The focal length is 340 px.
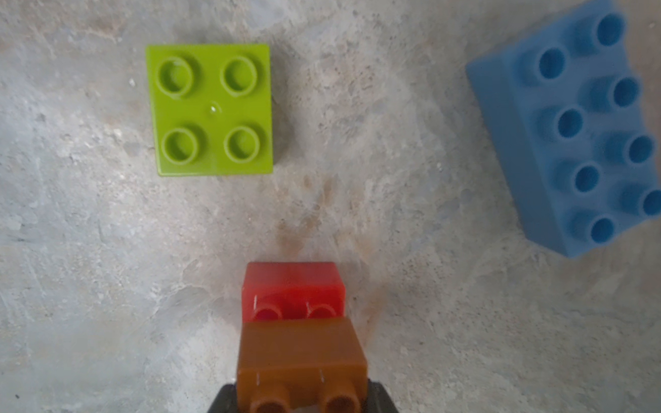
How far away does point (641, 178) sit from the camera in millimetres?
113

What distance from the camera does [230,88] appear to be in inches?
3.41

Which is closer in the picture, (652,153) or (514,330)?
(652,153)

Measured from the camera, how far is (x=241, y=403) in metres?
0.079

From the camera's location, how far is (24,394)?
118 mm

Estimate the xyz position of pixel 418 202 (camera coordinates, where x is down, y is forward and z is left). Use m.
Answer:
(-0.001, 0.124, -0.030)

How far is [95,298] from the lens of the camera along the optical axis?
0.115 m

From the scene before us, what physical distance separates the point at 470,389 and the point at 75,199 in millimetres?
163

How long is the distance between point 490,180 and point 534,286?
44 millimetres

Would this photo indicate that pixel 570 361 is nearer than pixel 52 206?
No

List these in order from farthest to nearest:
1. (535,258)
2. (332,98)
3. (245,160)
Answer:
1. (535,258)
2. (332,98)
3. (245,160)

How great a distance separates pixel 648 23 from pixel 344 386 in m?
0.145

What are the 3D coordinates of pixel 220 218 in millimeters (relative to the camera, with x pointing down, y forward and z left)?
(4, 115, 39)

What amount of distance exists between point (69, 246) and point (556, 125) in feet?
0.513

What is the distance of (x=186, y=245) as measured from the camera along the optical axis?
0.115m

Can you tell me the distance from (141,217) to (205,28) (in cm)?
6.1

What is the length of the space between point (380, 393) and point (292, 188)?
2.47 inches

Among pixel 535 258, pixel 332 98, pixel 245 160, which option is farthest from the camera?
pixel 535 258

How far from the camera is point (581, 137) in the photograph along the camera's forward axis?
108mm

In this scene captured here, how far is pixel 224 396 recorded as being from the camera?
84 millimetres

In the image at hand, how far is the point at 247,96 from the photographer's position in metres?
0.091

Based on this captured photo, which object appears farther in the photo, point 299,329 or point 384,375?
point 384,375

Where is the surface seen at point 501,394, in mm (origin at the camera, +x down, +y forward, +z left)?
(71, 147, -69)
